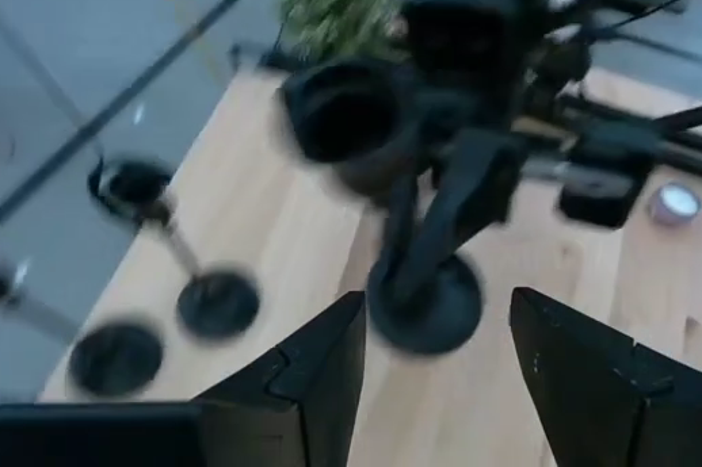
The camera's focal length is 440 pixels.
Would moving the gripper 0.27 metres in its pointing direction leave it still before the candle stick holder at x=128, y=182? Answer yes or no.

no

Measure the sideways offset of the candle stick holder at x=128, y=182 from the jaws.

Something like 6.3 inches to the left.

